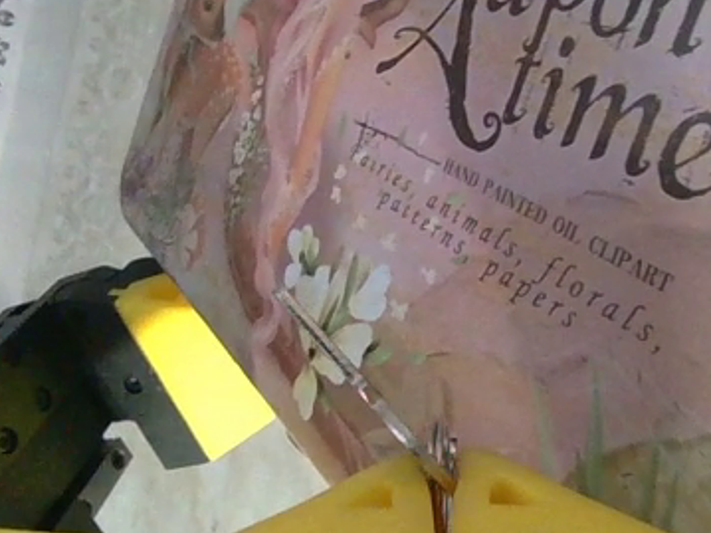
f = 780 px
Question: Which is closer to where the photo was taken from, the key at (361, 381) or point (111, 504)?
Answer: The key at (361, 381)

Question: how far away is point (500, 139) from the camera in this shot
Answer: 4.3 inches

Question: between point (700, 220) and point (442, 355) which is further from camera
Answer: Point (442, 355)

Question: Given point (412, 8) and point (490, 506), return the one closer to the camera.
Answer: Point (490, 506)

